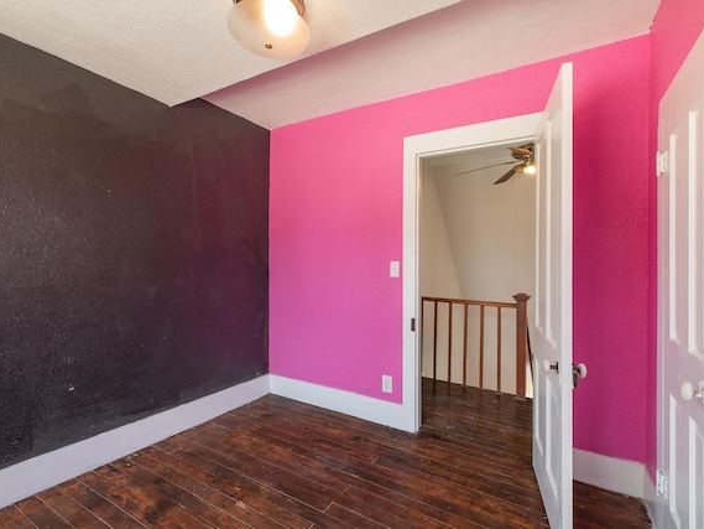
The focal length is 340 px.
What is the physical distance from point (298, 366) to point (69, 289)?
5.70ft

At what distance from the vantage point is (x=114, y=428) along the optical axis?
2091mm

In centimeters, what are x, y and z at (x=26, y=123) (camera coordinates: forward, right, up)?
(175, -168, 73)

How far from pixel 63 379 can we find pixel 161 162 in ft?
4.67

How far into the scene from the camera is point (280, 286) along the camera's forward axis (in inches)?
122

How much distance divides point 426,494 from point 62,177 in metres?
2.61

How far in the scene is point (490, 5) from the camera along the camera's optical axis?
5.12 feet

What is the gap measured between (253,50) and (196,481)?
223 centimetres

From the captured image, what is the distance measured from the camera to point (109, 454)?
6.75 feet

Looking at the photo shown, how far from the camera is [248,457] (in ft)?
6.99

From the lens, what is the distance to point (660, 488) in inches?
56.5

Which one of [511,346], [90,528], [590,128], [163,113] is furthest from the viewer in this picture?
[511,346]

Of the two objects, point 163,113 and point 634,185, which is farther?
point 163,113

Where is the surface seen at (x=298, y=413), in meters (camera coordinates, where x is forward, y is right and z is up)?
(2.75, -0.43, -1.20)

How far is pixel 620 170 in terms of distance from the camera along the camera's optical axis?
5.89ft

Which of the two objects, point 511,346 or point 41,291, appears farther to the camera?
point 511,346

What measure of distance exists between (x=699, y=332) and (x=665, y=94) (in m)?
1.02

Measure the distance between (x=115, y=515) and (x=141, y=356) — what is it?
873 millimetres

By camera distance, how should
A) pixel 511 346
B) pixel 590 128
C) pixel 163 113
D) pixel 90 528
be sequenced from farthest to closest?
pixel 511 346, pixel 163 113, pixel 590 128, pixel 90 528

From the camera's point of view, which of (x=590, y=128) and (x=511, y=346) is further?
(x=511, y=346)

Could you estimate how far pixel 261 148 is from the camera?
10.0 feet

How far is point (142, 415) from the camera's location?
223 cm

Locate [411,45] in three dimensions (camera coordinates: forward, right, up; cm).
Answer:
(185, 32, 119)
